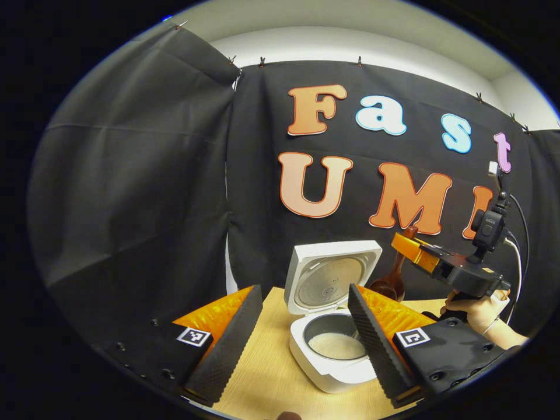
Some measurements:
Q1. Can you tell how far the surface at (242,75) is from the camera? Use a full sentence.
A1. In camera coordinates, the surface at (242,75) has a depth of 85.1 centimeters.

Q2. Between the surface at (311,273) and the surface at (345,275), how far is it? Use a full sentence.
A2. From the surface at (345,275) to the surface at (311,273) it is 10.6 centimeters.

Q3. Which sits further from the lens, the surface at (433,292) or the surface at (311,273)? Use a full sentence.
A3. Ranking the surface at (311,273) and the surface at (433,292) by depth, the farther comes out as the surface at (433,292).

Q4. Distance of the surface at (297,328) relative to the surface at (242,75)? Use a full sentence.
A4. A string stretched from the surface at (242,75) to the surface at (297,328) would measure 139.9 centimeters.

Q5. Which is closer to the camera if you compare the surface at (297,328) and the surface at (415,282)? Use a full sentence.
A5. Out of the surface at (297,328) and the surface at (415,282), closest to the camera is the surface at (297,328).

